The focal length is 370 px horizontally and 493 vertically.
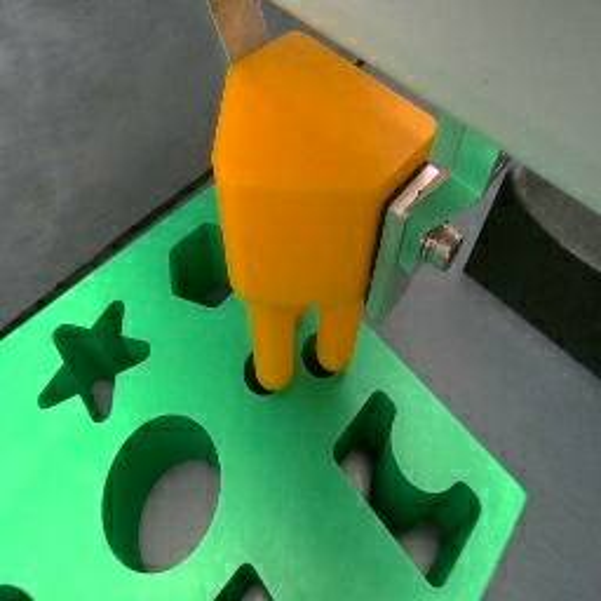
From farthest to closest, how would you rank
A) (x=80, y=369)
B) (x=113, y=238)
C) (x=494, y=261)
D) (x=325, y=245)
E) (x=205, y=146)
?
(x=205, y=146) > (x=113, y=238) > (x=494, y=261) > (x=80, y=369) > (x=325, y=245)

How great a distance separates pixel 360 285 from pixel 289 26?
33.0 cm

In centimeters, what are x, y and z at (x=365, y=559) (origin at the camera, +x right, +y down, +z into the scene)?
(3.0, 8.1, 15.4)

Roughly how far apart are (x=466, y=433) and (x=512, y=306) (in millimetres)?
132

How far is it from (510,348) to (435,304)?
0.184 feet

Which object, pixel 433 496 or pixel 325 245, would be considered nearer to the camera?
pixel 325 245

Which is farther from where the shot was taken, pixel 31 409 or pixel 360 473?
pixel 360 473

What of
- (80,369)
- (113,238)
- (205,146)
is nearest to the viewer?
(80,369)

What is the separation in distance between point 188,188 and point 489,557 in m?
0.291

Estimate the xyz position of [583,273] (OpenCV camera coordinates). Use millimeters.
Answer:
(181, -14, 228)

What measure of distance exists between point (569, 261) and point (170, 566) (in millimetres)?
272

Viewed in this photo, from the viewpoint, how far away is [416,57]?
68 mm

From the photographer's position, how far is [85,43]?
10.88 inches

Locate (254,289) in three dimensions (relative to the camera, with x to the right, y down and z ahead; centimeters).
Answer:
(-1.3, -0.3, 12.8)

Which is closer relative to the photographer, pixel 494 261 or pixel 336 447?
pixel 336 447

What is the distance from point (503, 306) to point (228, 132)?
9.77 inches

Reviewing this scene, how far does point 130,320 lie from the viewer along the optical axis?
0.207 metres

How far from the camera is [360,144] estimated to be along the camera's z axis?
0.108m

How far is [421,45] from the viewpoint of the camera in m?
0.066

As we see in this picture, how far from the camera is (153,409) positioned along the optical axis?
7.21 inches

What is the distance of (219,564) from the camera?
153 mm

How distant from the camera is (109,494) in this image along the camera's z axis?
0.556 ft

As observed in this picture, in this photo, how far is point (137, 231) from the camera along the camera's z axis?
11.91 inches
